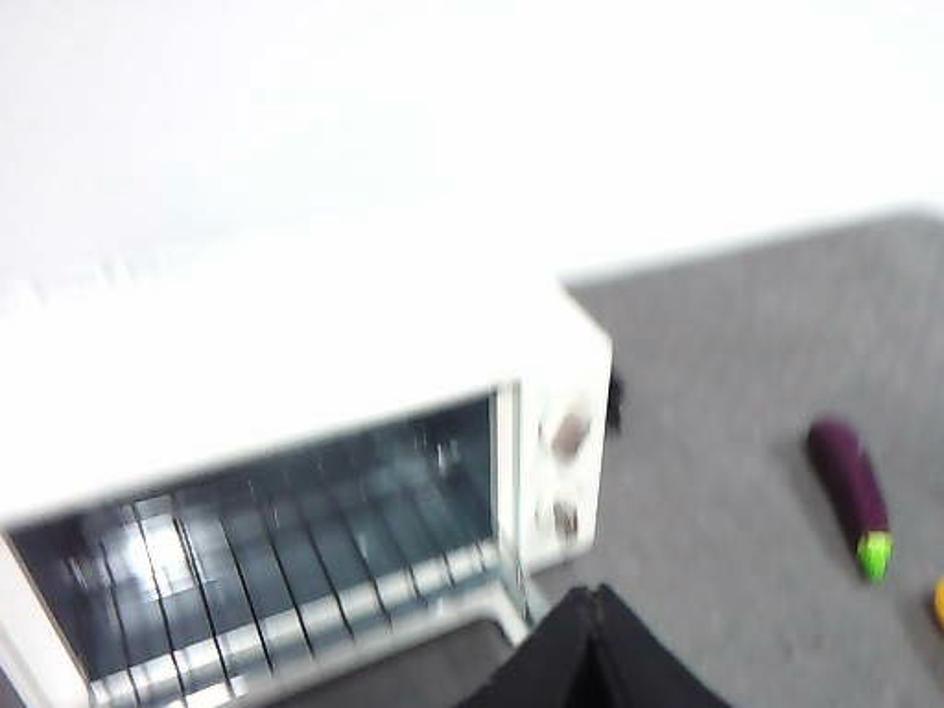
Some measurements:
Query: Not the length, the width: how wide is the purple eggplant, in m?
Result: ~0.040m
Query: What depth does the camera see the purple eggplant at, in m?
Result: ~0.705m
